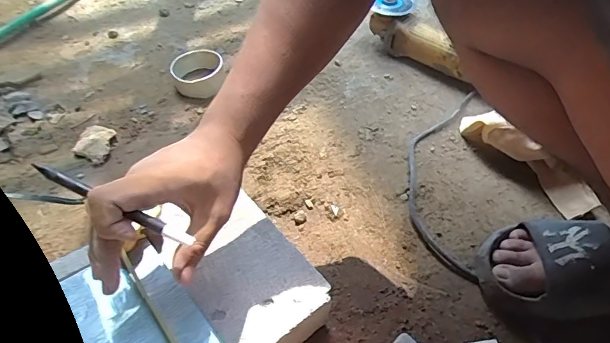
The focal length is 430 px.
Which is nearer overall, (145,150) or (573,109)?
(573,109)

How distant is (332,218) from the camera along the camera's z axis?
0.584m

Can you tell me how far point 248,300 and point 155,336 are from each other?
9.0 centimetres

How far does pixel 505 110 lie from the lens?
0.387 m

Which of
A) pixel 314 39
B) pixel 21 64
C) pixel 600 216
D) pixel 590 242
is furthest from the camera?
pixel 21 64

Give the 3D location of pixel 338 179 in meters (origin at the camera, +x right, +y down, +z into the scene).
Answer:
(0.050, 0.012, 0.631)

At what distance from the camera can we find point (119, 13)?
3.029 ft

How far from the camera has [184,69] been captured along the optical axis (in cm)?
76.8

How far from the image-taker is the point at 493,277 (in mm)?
503

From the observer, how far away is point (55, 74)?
774 mm

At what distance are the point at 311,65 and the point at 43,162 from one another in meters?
0.457

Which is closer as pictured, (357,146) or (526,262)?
(526,262)

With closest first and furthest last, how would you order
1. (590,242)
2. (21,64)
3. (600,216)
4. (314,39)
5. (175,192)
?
1. (175,192)
2. (314,39)
3. (590,242)
4. (600,216)
5. (21,64)

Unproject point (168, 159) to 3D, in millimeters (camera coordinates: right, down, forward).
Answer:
(-106, -9, 331)

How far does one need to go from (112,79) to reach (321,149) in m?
0.405

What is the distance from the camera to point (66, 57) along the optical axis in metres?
0.811

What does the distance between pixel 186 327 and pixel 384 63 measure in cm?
61.7

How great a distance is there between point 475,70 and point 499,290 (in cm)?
26.2

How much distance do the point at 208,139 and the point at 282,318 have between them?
0.185 meters

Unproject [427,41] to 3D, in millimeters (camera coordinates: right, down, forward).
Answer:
(221, -235, 771)

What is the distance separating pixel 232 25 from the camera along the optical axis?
89.6 centimetres

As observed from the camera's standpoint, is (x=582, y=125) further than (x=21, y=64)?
No

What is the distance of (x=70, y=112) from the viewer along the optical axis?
0.705 m
